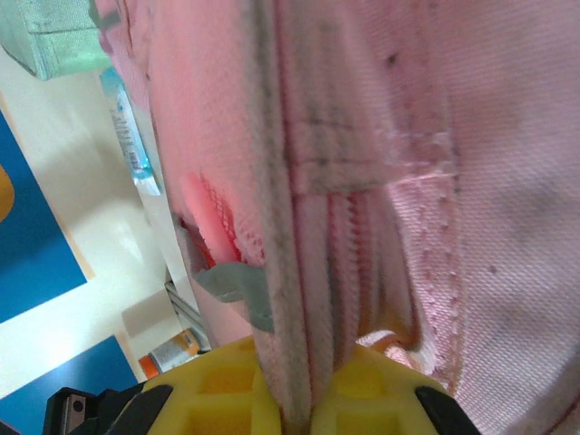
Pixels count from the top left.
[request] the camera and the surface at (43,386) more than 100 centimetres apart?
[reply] no
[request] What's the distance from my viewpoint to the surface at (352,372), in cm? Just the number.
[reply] 6.9
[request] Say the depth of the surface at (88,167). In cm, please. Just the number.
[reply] 61.4
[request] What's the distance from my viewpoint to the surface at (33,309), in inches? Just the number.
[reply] 23.6
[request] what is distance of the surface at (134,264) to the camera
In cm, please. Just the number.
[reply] 69.8
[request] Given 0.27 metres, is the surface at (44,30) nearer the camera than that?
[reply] no
